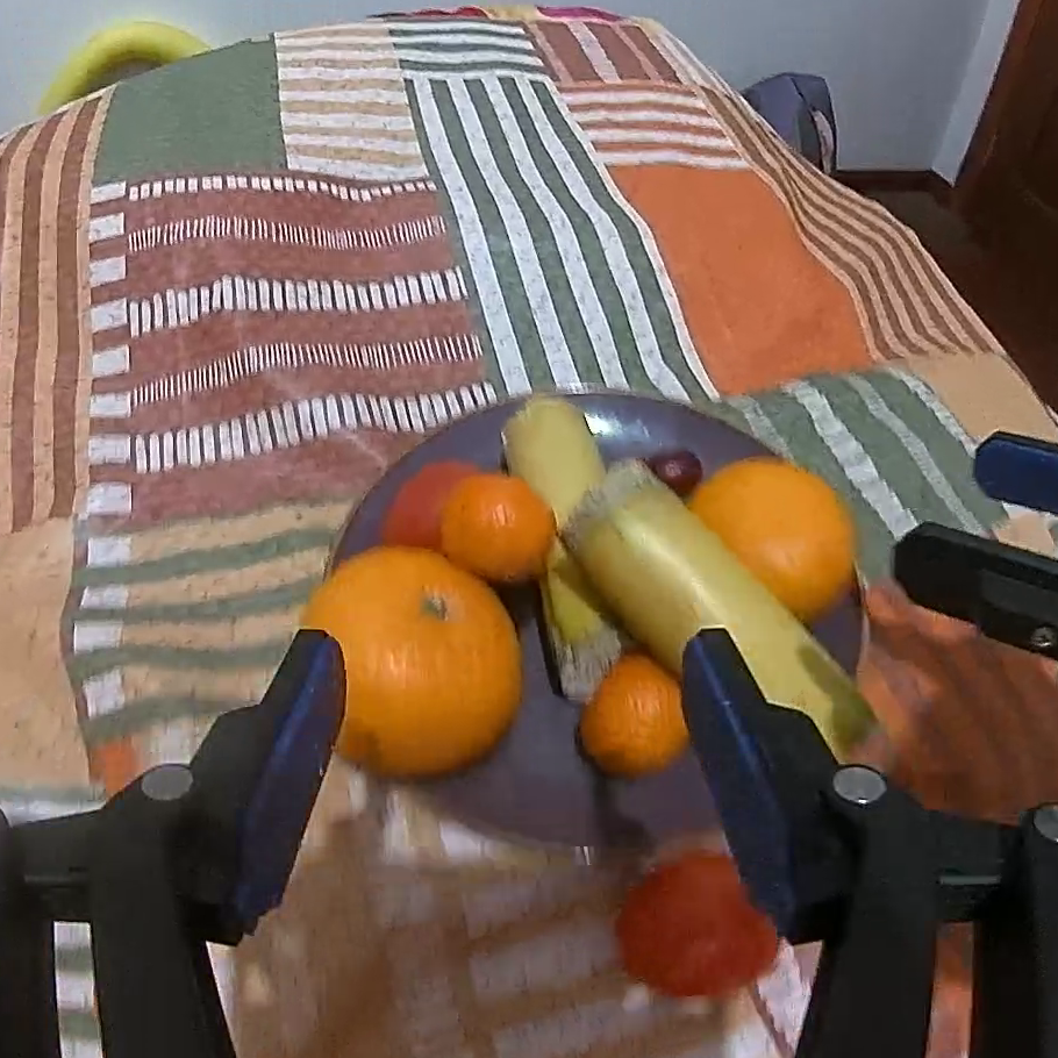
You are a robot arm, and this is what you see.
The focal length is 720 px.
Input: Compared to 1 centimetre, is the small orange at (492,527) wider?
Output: yes
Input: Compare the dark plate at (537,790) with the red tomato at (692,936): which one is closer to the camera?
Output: red tomato
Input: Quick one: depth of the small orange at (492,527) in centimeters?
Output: 20.0
